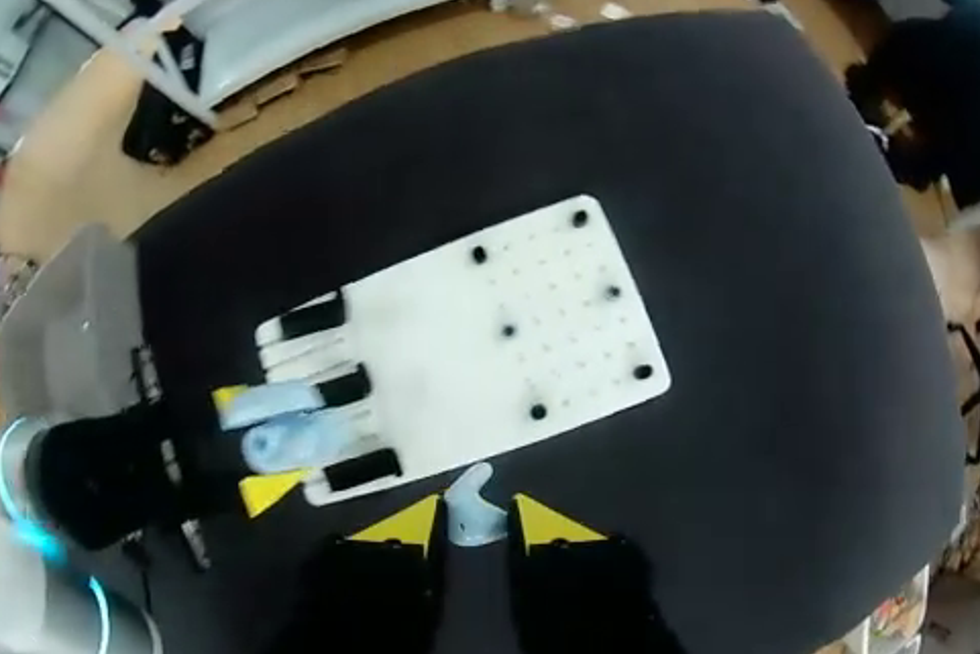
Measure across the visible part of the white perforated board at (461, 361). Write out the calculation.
Real size ≈ 15.8 cm
Edge pixels: (422, 255), (495, 454)
Apparent size = √((495 - 422)² + (454 - 255)²) = 212 px
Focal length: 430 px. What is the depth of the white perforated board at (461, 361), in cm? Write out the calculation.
Distance = focal length × real size / apparent size = 430 × 15.8 / 212 = 32.0 cm
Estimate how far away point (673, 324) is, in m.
0.304
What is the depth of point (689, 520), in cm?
29.0
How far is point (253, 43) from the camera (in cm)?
108.6
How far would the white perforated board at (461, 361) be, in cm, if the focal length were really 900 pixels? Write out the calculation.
Distance = focal length × real size / apparent size = 900 × 15.8 / 212 = 67.1 cm
